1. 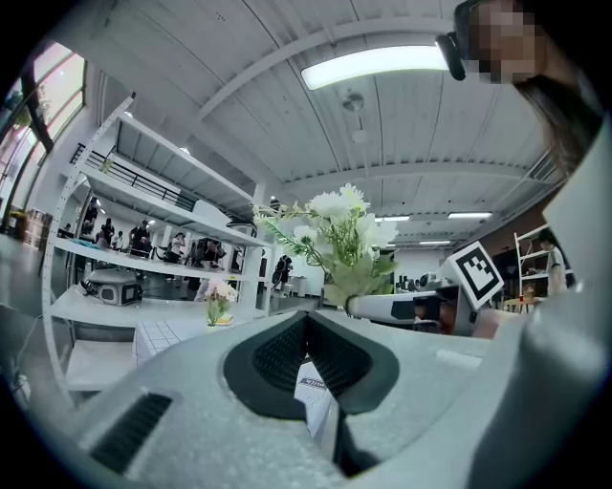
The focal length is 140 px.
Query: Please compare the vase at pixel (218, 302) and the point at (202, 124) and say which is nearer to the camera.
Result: The vase at pixel (218, 302).
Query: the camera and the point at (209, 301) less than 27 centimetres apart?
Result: No.
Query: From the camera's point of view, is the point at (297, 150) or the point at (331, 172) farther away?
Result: The point at (331, 172).
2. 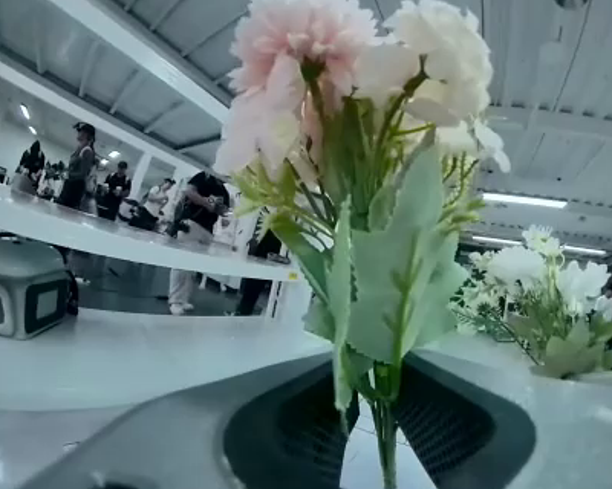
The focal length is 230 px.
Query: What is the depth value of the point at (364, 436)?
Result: 37.7 centimetres.
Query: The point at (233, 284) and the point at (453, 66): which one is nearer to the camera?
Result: The point at (453, 66).
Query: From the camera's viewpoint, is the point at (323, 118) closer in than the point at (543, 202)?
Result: Yes.
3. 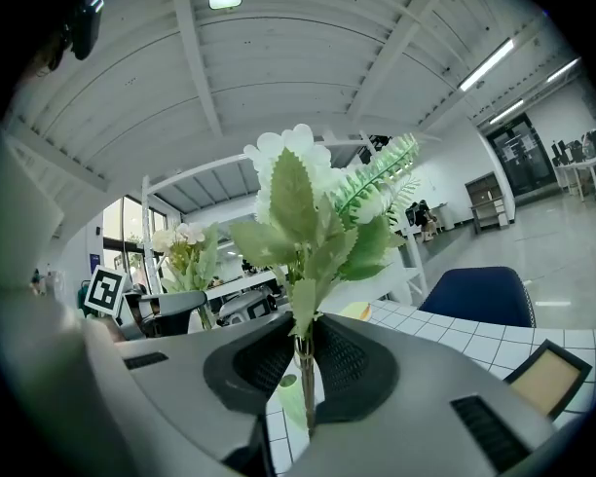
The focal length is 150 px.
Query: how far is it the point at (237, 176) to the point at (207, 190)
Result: 30.7 centimetres.
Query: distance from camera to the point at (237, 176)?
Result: 117.5 centimetres.
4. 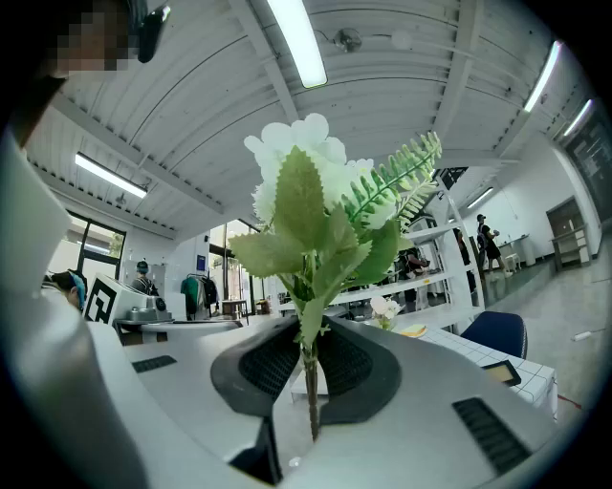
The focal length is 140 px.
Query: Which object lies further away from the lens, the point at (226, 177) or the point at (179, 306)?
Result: The point at (179, 306).
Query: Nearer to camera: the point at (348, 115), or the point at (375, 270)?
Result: The point at (375, 270).
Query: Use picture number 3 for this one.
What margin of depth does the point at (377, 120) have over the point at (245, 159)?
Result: 101.1 centimetres.
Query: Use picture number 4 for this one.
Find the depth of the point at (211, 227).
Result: 289.1 centimetres.
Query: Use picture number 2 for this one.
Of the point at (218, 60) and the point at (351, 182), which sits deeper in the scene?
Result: The point at (218, 60).
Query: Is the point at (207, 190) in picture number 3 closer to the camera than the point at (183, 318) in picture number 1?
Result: No.
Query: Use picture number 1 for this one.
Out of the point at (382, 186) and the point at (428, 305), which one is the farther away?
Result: The point at (382, 186).
